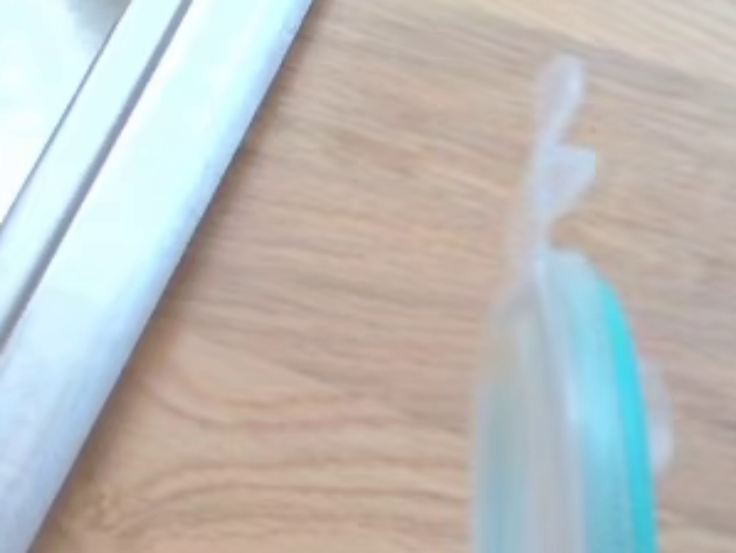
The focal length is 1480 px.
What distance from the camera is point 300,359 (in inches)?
12.98

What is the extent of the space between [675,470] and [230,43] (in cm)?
14.1

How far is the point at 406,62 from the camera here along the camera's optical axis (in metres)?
0.357

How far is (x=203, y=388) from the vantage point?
1.077ft

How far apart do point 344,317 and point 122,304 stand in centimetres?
5.0

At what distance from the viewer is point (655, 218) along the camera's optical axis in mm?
337

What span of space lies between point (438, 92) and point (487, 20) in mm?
23

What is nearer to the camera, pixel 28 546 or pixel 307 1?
pixel 28 546

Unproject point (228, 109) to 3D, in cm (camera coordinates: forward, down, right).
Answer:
(34.6, -3.9, -3.3)

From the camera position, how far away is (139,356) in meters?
0.333

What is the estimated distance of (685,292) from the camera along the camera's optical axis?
0.329m

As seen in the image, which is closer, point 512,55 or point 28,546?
point 28,546

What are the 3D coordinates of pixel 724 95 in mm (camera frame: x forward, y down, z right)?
(348, -42, 83)

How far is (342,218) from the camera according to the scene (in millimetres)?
342

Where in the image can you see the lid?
(576, 497)

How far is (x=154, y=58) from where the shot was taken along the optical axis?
352mm

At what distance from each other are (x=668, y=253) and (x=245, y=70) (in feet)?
0.348
